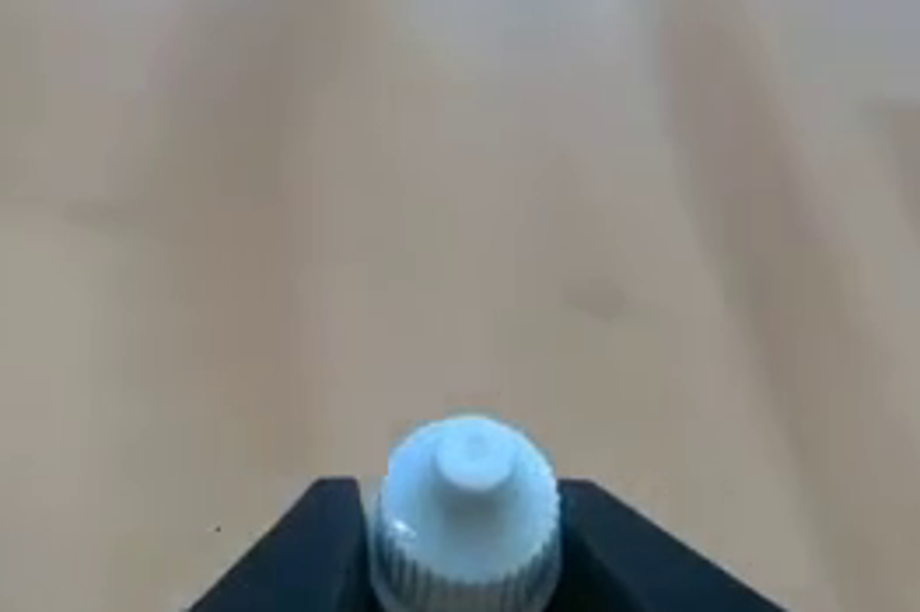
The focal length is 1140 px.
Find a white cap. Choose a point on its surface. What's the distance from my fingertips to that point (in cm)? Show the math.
Where the fingertips would meet: at (447, 531), depth ≈ 11.0 cm
White cap: at (466, 494), depth ≈ 8.6 cm
Forward = object depth - fingertip depth = 8.6 - 11.0 = -2.4 cm
Right of the fingertips ≈ -0.1 cm
Down from the fingertips ≈ -0.7 cm
Straight-line distance = √(forward² + right² + down²) = √((-2.4)² + (-0.1)² + (-0.7)²) = 2.5 cm
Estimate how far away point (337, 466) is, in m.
0.236
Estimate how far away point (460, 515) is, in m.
0.087
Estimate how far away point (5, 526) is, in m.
0.233
